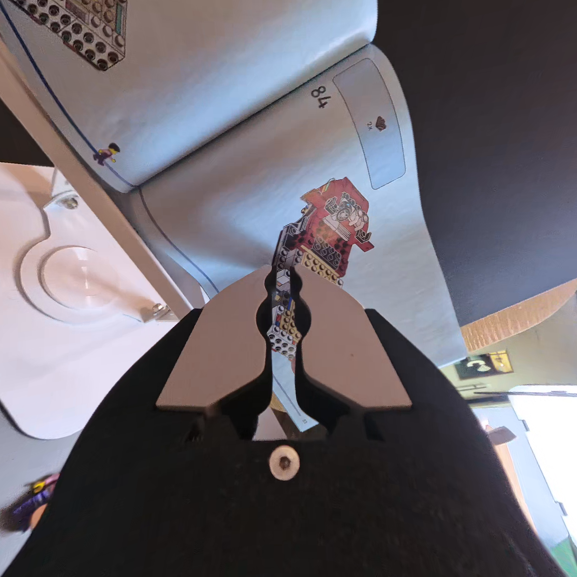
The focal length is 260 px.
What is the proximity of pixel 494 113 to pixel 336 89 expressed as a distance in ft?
0.245

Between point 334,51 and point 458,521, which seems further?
point 334,51

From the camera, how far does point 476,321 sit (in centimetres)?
15.4

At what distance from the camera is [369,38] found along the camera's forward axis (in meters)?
0.103

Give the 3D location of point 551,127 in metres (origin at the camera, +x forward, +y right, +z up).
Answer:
(0.120, 0.123, 0.076)

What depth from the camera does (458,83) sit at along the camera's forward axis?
0.112 meters

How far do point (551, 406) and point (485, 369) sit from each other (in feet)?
16.828

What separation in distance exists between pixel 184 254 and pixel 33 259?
0.178 m

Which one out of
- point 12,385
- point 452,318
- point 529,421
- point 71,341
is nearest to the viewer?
point 452,318

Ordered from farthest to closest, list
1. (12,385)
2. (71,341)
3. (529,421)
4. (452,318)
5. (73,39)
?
(529,421)
(71,341)
(12,385)
(452,318)
(73,39)

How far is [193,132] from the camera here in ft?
0.346

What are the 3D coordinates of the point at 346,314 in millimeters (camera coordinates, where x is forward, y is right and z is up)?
(93, 21, -9)

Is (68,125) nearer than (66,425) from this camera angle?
Yes

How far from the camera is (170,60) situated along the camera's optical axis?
9.1 cm

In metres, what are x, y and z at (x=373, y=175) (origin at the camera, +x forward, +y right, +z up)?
(0.119, 0.039, 0.053)

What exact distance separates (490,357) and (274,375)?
545.2 cm

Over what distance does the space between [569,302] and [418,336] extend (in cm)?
519.8

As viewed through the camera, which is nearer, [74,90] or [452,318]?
[74,90]

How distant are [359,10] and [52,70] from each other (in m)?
0.115

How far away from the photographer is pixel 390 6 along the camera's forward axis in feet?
0.337

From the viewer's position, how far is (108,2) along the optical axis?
3.40 inches

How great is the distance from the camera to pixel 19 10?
0.282ft

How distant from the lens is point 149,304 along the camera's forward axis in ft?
0.933
